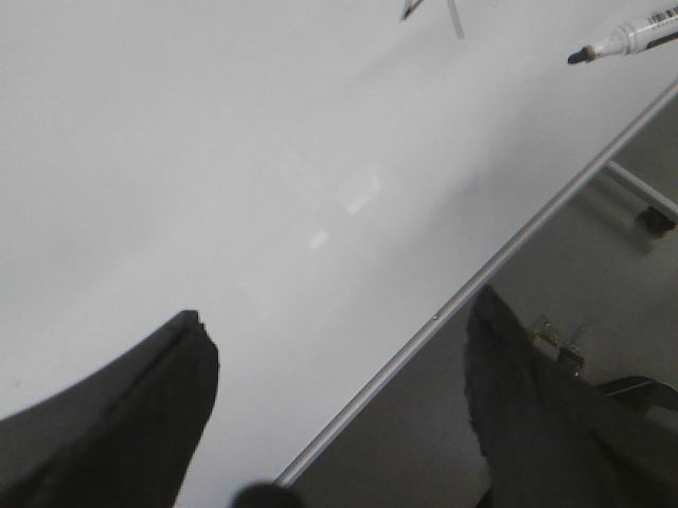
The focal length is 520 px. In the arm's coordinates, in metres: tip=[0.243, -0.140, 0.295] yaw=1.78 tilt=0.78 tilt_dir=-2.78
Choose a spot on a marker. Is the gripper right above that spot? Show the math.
Marker: at (641, 34)
Going straight down, the gripper lands at: (396, 453)
Offset right in the picture ≈ 0.120 m
Offset up in the picture ≈ 0.155 m
Picture right, in the arm's axes = (cos(yaw), sin(yaw)) = (cos(1.78), sin(1.78)) = (-0.208, 0.978)
Picture up, in the arm's axes = (-sin(yaw), cos(yaw)) = (-0.978, -0.208)
Move = offset right × picture right + offset up × picture up = 0.120 × (-0.208, 0.978) + 0.155 × (-0.978, -0.208) = (-0.177, 0.085) m
Target = tip + move = (0.243, -0.140) + (-0.177, 0.085) = (0.066, -0.055) m
Distance to move = √((-0.177)² + 0.085²) = 0.196 m
Lined up (within 0.02 m)? 0.196 ≥ 0.02, so no
